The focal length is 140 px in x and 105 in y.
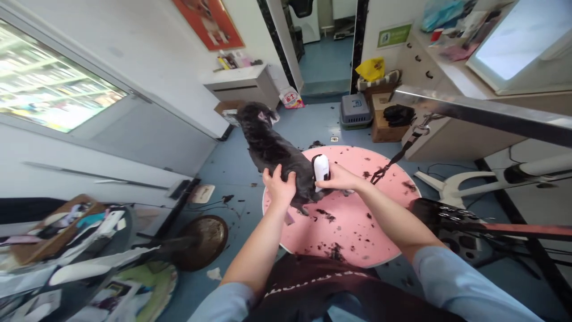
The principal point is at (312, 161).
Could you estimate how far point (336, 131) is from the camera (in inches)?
74.03

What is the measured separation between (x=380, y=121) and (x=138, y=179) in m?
2.826

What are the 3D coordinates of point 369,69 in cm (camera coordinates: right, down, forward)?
(66.6, -142.8, 165.3)

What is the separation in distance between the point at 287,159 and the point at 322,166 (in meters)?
0.169

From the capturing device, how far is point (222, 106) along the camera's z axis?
2069 millimetres

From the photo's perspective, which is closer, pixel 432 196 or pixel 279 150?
pixel 279 150

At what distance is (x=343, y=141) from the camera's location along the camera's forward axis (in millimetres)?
1812

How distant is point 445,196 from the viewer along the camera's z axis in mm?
1186

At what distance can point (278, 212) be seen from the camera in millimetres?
347

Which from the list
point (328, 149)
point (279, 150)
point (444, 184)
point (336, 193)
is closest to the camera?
point (279, 150)

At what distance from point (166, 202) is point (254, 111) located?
220.6cm

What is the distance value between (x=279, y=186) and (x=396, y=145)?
176.6 cm

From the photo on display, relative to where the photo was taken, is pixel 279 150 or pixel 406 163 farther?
pixel 406 163

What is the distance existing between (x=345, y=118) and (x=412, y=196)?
1.371 m

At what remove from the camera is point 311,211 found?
64.0 centimetres

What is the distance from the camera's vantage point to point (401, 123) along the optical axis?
145.1cm

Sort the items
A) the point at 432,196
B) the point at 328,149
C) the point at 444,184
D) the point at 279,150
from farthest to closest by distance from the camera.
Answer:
the point at 432,196 > the point at 444,184 > the point at 328,149 > the point at 279,150

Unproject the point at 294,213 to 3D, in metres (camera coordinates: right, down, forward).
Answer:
(-0.083, 0.312, 0.650)

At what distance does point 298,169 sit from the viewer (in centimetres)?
43.0

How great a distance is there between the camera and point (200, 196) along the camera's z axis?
190.2cm

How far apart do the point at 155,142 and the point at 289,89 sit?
192.9cm

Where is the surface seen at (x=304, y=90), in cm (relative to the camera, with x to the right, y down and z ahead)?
(-12.7, -149.5, 224.1)
